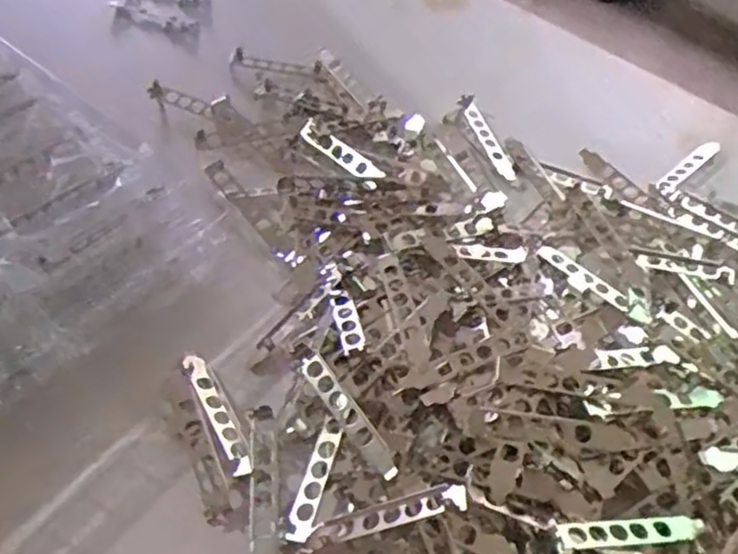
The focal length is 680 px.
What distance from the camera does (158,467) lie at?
1.614 feet

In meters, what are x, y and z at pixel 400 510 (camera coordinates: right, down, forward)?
(0.021, 0.153, 0.448)

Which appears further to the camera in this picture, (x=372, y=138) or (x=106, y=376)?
(x=372, y=138)

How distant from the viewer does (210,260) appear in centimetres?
58.1

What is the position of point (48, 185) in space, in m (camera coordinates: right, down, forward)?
(-0.266, -0.076, 0.566)

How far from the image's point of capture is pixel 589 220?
0.67 meters

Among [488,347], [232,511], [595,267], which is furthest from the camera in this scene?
[595,267]

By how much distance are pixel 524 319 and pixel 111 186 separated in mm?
355

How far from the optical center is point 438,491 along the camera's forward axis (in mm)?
446

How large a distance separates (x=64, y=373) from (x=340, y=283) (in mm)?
226

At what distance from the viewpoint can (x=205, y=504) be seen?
477 millimetres

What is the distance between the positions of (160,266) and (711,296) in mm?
476

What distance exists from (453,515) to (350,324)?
169 mm

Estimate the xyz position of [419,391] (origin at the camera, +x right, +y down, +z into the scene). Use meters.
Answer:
(0.038, 0.086, 0.514)

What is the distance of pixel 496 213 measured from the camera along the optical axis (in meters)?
0.66

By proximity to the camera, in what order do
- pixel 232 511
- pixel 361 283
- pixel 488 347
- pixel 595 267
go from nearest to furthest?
1. pixel 232 511
2. pixel 488 347
3. pixel 361 283
4. pixel 595 267

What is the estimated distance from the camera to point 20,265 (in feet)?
1.66

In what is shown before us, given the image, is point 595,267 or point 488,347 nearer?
point 488,347

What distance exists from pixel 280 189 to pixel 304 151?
80mm

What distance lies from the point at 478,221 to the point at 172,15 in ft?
1.56

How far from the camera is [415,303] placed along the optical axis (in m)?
0.56

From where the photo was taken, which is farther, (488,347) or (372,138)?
(372,138)

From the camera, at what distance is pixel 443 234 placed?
2.014ft
